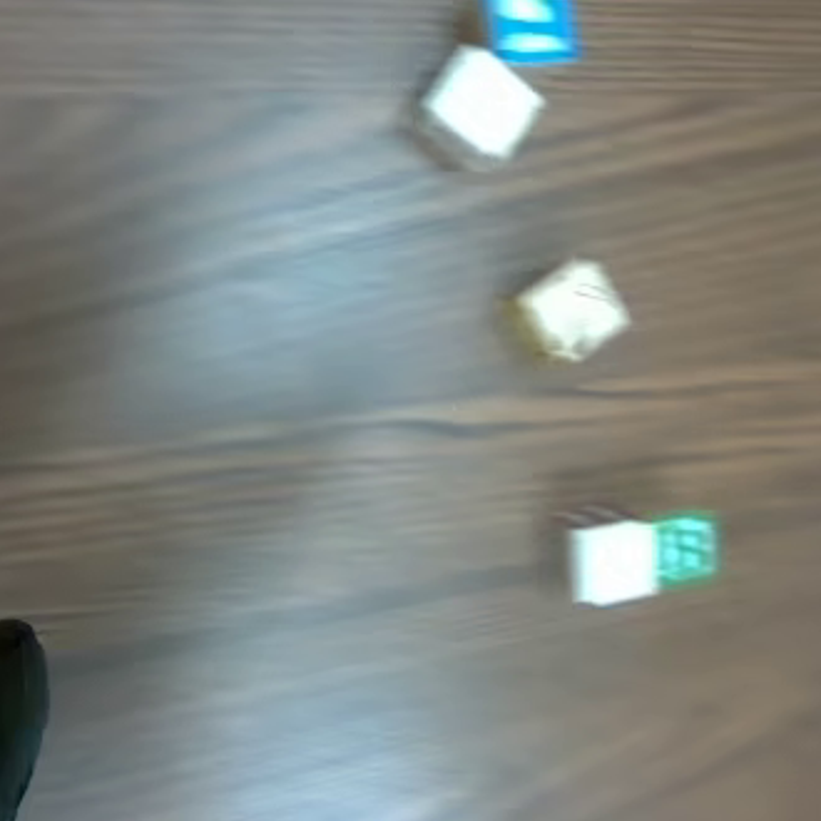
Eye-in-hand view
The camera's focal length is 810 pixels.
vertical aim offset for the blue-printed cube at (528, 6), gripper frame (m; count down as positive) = -0.07
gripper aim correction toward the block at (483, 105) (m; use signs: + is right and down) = [+0.01, -0.03]
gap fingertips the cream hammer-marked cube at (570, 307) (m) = 0.23
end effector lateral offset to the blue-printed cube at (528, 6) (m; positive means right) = +0.03
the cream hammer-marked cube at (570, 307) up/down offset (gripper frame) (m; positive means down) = +0.04
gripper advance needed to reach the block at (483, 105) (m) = 0.23
